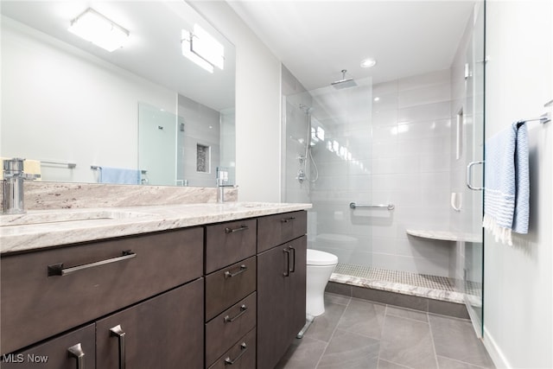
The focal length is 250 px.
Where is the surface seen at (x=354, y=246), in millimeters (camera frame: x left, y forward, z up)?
(-892, 2812, -710)

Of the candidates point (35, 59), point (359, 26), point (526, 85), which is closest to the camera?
point (35, 59)

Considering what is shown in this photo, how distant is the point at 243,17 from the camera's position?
2.01 m

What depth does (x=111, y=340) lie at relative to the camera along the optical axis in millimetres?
581

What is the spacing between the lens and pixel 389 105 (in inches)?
120

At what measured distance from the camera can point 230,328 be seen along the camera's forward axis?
3.16ft

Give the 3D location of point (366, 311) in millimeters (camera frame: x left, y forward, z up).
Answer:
(-772, 2107, -1086)

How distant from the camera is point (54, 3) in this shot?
0.98 m

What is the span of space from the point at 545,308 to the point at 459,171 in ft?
5.54

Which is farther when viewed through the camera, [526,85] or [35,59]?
[526,85]

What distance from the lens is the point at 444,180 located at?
2744 millimetres

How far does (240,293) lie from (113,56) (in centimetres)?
124

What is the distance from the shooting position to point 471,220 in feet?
5.93

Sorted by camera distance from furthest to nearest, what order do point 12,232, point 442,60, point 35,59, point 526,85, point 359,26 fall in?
point 442,60
point 359,26
point 526,85
point 35,59
point 12,232

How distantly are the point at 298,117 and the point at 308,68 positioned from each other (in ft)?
1.77

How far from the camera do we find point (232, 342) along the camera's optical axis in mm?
978

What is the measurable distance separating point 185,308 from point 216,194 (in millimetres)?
1062

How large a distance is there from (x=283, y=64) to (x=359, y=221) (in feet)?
6.51

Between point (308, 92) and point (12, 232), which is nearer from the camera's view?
point (12, 232)

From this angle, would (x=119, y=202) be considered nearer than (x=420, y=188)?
Yes

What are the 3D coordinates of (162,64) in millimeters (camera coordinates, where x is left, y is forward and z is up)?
(653, 1417, 690)

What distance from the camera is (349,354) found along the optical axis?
1.55 meters

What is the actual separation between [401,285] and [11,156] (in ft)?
8.91
